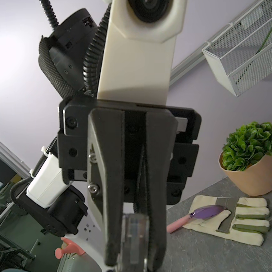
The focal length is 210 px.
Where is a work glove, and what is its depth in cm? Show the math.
Position in the image: (237, 220)
Opposite edges: (223, 238), (233, 198)
Size in pixels = √((233 − 223)² + (238 − 198)²) = 41 px
True size ≈ 12.3 cm
Depth = focal length × true size / size in pixels = 210 × 12.3 / 41 = 63.0 cm
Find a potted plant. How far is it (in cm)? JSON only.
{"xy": [249, 151], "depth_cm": 53.1}
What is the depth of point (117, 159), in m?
0.103
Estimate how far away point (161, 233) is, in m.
0.088
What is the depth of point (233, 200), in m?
0.650
